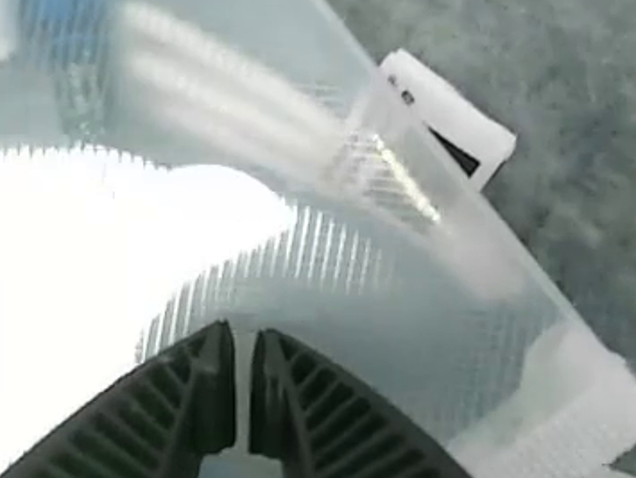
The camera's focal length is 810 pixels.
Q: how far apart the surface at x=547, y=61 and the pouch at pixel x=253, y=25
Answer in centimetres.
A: About 6.2 cm.
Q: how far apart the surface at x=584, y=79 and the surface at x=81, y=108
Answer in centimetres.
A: About 10.2 cm.
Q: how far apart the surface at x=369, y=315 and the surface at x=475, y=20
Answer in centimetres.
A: About 6.8 cm.
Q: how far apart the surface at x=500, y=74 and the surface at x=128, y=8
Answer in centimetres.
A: About 7.6 cm.
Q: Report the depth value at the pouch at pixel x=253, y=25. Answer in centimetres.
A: About 15.1 cm.
